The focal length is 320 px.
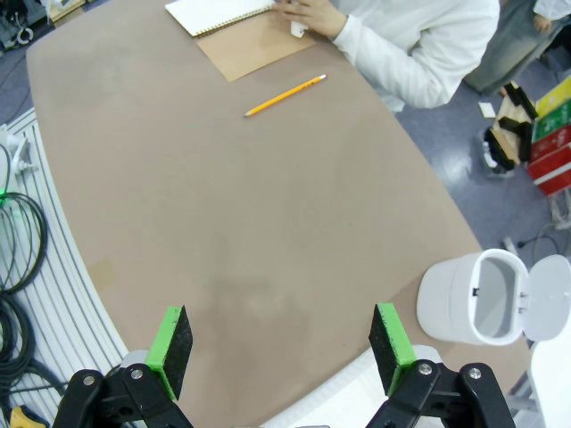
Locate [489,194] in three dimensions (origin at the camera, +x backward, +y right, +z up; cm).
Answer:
(-162.2, 117.3, 16.8)

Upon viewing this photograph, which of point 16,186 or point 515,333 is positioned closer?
point 515,333

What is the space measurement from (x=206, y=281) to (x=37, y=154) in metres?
0.559

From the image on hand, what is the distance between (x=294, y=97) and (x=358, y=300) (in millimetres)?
360

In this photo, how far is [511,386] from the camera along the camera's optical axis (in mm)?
475

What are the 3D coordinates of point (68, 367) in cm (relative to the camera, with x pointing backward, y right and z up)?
(-49.5, -43.3, -28.6)

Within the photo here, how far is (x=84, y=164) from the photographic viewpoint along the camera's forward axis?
0.464 metres

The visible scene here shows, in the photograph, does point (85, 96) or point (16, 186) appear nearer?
point (85, 96)

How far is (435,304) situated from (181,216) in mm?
399

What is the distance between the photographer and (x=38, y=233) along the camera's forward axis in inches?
21.60

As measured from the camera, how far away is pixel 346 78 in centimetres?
57.7

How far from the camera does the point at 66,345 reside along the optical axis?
1.664ft

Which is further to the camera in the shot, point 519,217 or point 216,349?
point 519,217

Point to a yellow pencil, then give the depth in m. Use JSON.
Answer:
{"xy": [285, 95], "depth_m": 0.539}

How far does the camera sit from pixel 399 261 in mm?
503

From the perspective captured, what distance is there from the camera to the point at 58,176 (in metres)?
0.452

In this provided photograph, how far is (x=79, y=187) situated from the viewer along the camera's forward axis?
45.4cm

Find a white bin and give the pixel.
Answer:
(479,299)

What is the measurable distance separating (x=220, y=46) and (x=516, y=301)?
26.49 inches
